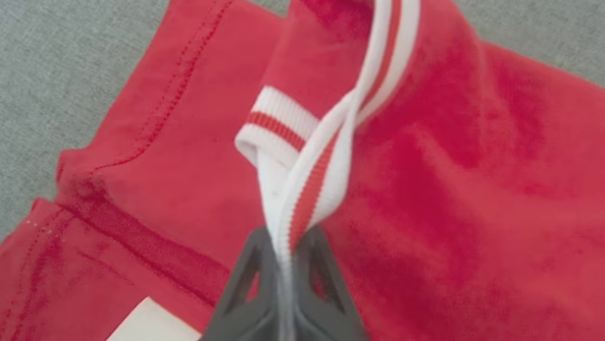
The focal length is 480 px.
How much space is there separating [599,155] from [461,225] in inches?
2.06

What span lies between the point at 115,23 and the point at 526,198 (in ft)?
0.577

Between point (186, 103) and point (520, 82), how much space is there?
0.379 feet

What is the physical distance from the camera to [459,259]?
0.461 ft

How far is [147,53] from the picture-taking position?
18.9 centimetres

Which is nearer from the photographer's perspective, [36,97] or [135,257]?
[135,257]

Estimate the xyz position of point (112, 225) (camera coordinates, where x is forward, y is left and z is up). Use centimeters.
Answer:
(16.9, 6.7, -1.9)

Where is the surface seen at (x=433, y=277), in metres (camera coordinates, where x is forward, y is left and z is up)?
(0.140, -0.039, -0.032)

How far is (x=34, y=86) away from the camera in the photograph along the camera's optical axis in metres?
0.208

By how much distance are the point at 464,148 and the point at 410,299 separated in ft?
0.165

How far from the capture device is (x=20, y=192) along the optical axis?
19.1 centimetres

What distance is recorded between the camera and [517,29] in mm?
182

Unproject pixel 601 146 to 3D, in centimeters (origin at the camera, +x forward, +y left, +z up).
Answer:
(15.5, -9.5, 0.8)

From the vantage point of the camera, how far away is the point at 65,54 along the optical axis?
21.1 centimetres

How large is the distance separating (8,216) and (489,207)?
0.586ft

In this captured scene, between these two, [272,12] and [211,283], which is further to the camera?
[272,12]

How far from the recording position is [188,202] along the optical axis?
0.161 m

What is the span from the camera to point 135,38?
0.207 m

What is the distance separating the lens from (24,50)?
21.6 cm

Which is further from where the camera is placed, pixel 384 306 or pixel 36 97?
pixel 36 97

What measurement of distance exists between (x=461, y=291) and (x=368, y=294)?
0.089ft
